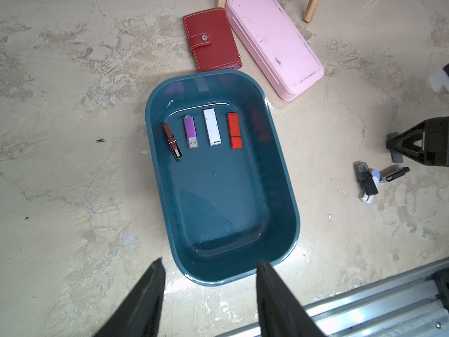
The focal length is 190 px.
In the approach direction, what's the distance between the fingertips and the red wallet?
(A) 16.2 centimeters
(B) 30.8 centimeters
Answer: B
What vertical offset, in the gripper frame, lies between the red wallet and the gripper's approach axis?
(A) down: 12.0 centimeters
(B) up: 12.0 centimeters
Answer: B
How much do the fingers need to go left or right to get in line with the red wallet?
Answer: left: 0.6 centimeters
